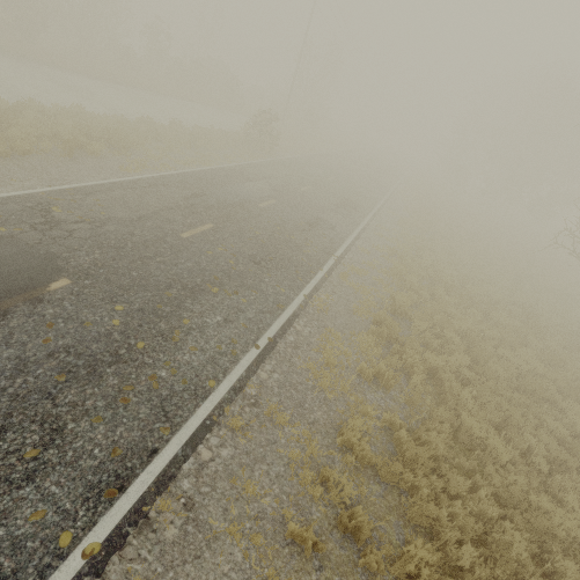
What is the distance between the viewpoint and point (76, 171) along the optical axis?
12.0 m

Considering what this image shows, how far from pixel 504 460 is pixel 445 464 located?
1278mm

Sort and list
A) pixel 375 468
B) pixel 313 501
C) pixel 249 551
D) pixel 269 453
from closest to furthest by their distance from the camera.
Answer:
pixel 249 551 → pixel 313 501 → pixel 269 453 → pixel 375 468

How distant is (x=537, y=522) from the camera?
6030 mm

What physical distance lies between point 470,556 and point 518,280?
17508 mm

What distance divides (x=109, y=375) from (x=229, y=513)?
105 inches

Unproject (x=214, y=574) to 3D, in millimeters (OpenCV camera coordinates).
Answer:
(-850, 3230, 4244)

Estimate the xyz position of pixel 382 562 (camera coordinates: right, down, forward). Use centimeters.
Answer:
(121, 353, 481)

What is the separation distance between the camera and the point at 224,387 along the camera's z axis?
21.0 feet

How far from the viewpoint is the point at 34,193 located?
31.4ft

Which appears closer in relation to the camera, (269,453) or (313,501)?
(313,501)

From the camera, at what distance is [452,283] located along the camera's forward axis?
15032 millimetres

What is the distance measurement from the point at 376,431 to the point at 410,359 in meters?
2.56

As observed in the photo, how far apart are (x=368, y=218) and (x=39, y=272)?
51.7ft

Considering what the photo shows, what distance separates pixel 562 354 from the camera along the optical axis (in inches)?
497

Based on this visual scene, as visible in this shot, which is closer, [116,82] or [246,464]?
[246,464]

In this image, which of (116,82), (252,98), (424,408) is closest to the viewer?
(424,408)

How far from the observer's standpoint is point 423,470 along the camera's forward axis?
6.19 m

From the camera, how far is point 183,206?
11928 millimetres

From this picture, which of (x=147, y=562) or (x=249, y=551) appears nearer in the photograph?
(x=147, y=562)

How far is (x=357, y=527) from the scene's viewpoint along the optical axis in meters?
5.07
